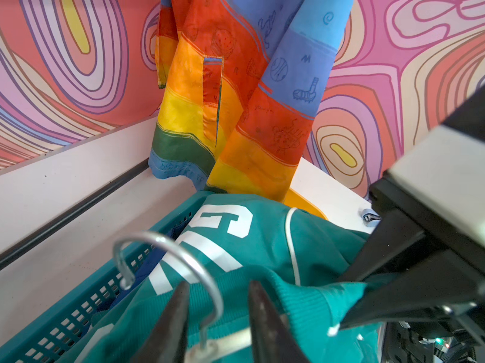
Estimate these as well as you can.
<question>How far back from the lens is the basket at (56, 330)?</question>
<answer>approximately 23.0 cm</answer>
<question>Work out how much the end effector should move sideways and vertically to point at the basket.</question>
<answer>left: 18.3 cm, down: 16.0 cm</answer>
